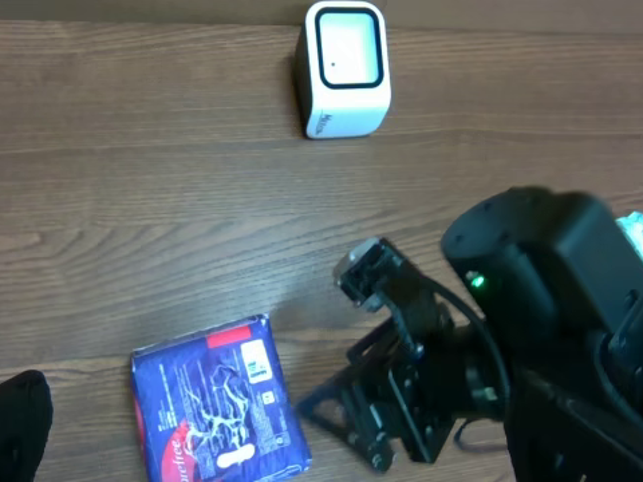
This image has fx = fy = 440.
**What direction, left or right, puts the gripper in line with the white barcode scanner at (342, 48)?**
Right.

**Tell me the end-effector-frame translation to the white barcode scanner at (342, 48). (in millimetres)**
73 millimetres to the right / 55 millimetres up / 421 millimetres forward.

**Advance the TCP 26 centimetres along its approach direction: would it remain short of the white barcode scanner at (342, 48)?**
Yes.

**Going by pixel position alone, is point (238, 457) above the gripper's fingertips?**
No.

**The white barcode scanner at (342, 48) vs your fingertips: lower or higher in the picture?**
Higher.

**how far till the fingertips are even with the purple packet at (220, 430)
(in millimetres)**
Approx. 168 millimetres.

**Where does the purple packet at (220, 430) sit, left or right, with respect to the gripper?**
Left.

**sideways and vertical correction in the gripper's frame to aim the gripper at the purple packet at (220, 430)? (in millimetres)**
40 millimetres to the left / 208 millimetres down.

